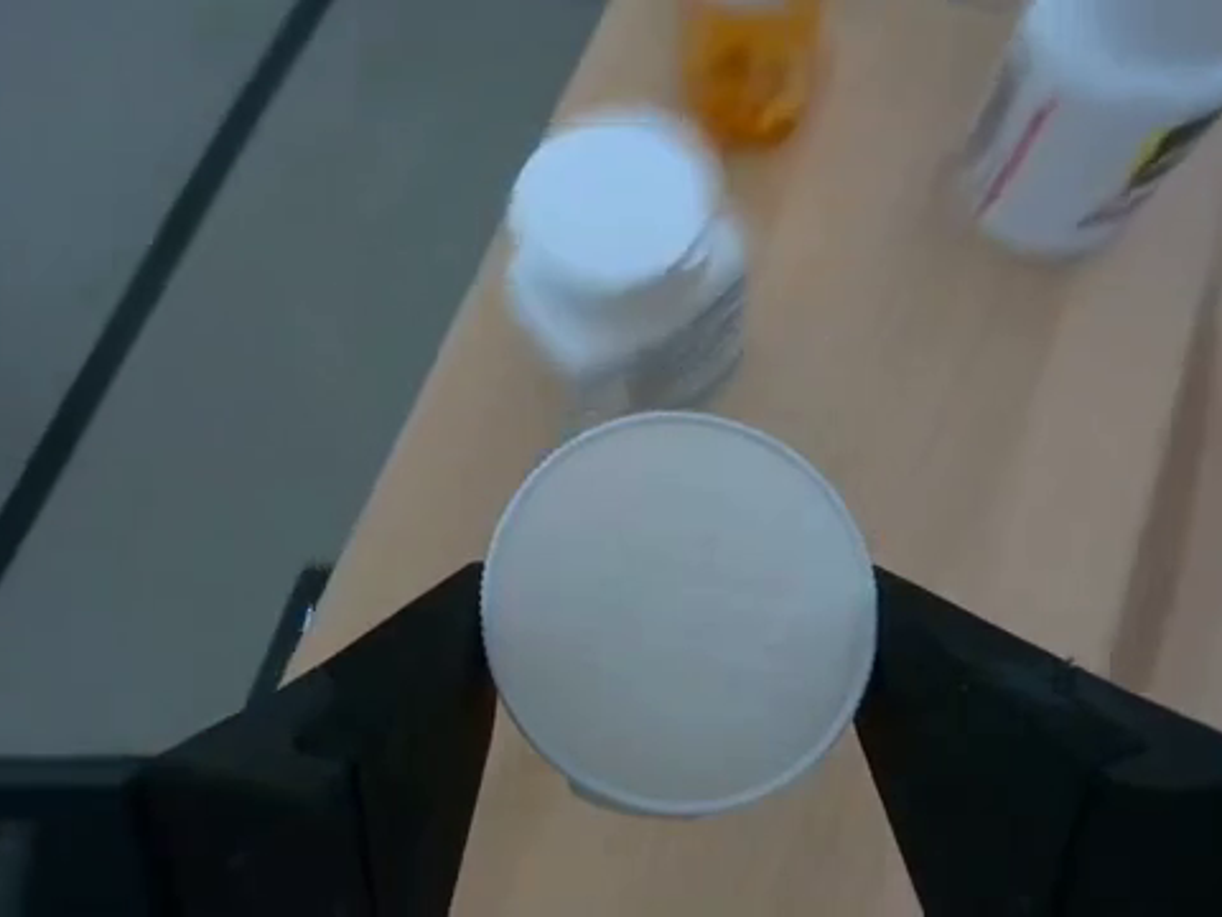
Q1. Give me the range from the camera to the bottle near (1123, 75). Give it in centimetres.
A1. roughly 17.3 cm

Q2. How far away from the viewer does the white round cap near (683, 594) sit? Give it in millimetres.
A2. roughly 91 mm

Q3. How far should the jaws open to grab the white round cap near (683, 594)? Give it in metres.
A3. roughly 0.043 m

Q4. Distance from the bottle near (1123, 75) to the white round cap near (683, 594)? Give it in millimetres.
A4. roughly 162 mm

